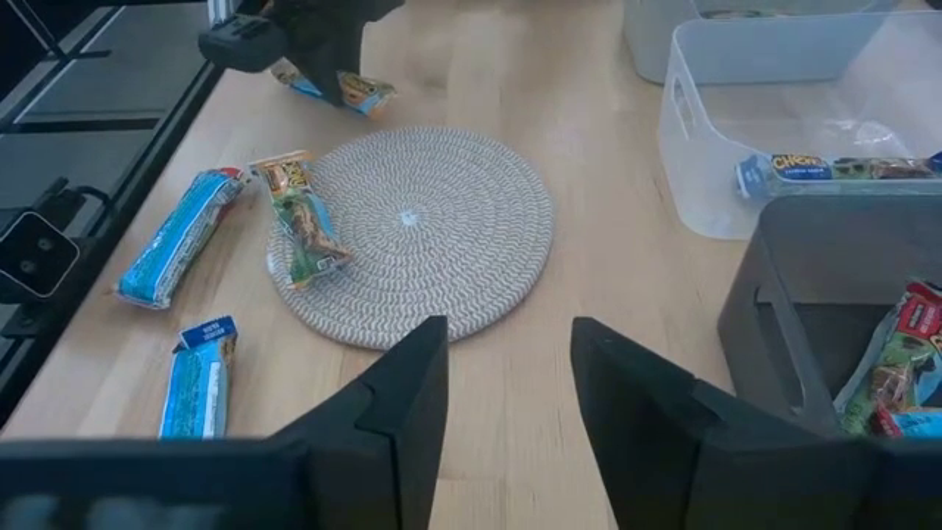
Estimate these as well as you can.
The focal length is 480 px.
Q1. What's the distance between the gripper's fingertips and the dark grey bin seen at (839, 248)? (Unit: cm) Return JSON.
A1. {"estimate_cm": 22.9}

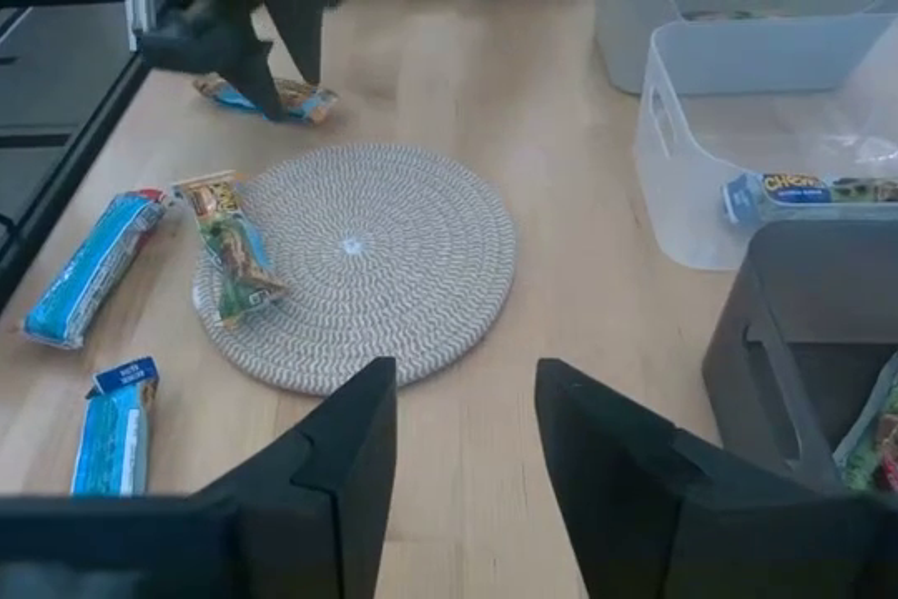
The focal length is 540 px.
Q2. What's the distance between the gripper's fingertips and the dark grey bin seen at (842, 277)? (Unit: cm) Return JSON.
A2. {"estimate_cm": 22.8}

